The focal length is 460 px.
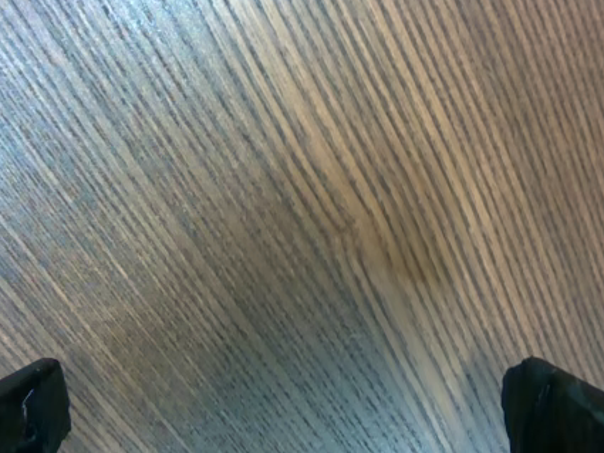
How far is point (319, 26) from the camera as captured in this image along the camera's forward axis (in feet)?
0.324

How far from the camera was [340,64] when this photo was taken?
0.331 feet

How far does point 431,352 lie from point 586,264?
46mm

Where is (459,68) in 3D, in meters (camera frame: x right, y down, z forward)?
(0.036, -0.036, 0.104)

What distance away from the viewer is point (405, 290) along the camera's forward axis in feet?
0.376

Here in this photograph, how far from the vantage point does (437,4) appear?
0.101m

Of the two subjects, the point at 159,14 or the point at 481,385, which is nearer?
the point at 159,14

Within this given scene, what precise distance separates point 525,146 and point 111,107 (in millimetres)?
95

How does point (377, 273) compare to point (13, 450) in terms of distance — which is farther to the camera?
point (377, 273)

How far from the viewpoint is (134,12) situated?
0.094m

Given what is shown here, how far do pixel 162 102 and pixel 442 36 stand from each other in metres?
0.063

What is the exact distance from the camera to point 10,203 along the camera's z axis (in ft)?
0.326

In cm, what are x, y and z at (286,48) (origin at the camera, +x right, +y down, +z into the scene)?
(-0.3, -3.8, 9.9)

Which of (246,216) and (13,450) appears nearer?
(13,450)

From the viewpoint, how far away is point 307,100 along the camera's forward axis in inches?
4.01

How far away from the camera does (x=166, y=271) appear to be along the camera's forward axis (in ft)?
0.350

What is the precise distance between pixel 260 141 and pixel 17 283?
2.51 inches

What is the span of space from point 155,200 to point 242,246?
0.022 meters

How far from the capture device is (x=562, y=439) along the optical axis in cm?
8.1

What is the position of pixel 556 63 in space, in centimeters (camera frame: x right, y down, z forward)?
(5.9, -3.8, 10.6)

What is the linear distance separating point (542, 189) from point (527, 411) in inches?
2.05
